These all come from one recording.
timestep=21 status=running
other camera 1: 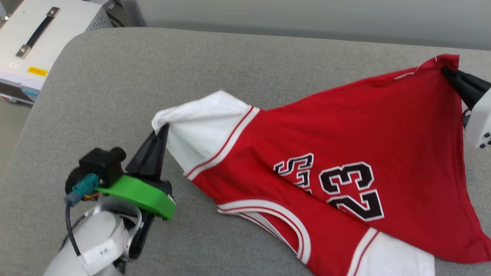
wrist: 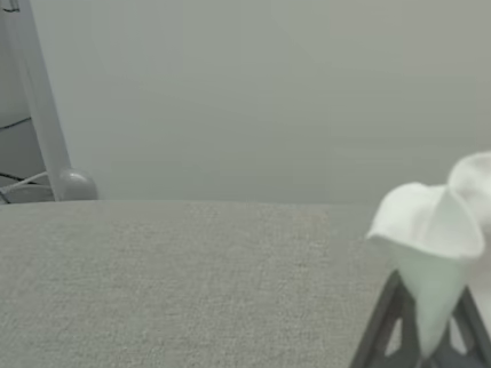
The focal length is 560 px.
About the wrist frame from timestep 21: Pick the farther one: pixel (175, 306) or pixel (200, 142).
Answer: Pixel (200, 142)
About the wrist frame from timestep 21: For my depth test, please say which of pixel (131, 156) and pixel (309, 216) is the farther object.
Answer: Pixel (131, 156)
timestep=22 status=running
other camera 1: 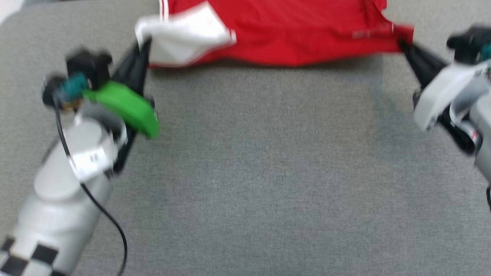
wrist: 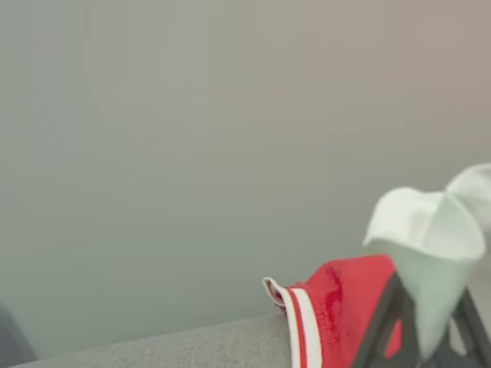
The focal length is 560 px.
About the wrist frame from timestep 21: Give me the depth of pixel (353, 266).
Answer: 35.4 centimetres
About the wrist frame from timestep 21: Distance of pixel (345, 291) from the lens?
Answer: 33.0 centimetres
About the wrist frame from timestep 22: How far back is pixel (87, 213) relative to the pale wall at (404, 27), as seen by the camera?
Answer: 10.3 centimetres
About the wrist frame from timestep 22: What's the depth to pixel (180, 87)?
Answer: 48.8 centimetres
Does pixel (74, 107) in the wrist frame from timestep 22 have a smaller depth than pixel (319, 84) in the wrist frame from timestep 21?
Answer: Yes
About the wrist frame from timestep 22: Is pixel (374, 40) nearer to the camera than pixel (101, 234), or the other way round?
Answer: Pixel (374, 40)
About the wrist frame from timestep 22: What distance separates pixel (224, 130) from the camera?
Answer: 50.5 centimetres
